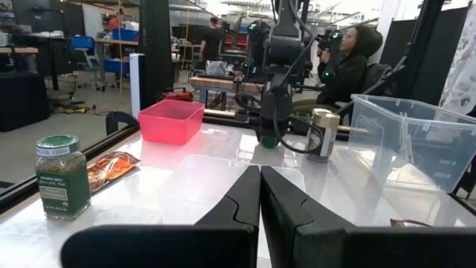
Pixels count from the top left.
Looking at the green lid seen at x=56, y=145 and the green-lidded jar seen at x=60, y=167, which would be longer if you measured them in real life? the green-lidded jar
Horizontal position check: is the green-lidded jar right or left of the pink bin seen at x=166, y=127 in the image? left
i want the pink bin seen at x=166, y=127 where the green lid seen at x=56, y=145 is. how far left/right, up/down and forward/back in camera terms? 4.6 cm to the left; 3.2 cm down; 28.8 cm back
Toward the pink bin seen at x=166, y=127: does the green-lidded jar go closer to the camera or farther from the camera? farther
